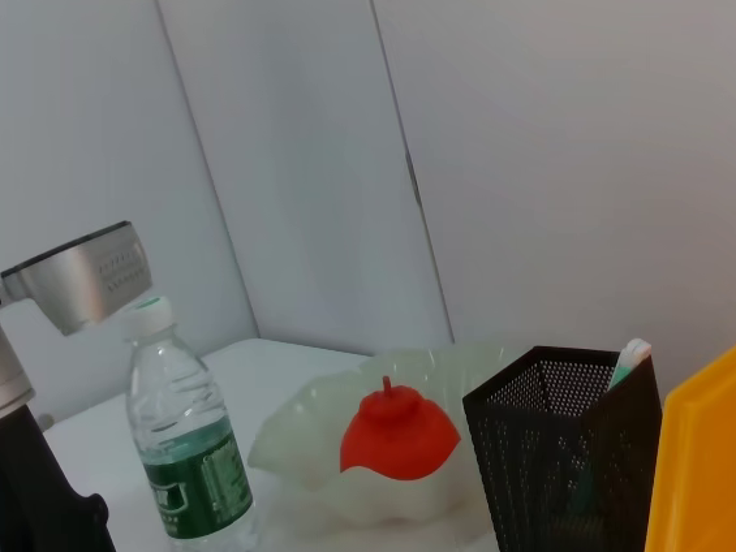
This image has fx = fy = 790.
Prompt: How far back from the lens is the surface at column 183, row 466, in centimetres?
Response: I'd say 49.9 centimetres.

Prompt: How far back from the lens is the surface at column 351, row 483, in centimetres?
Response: I'd say 47.6 centimetres.

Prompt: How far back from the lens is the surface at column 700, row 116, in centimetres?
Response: I'd say 47.8 centimetres.

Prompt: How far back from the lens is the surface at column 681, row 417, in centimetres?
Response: I'd say 32.9 centimetres.

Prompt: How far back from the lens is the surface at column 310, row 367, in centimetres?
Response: I'd say 86.5 centimetres.

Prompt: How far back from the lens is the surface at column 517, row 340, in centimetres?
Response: I'd say 67.1 centimetres.

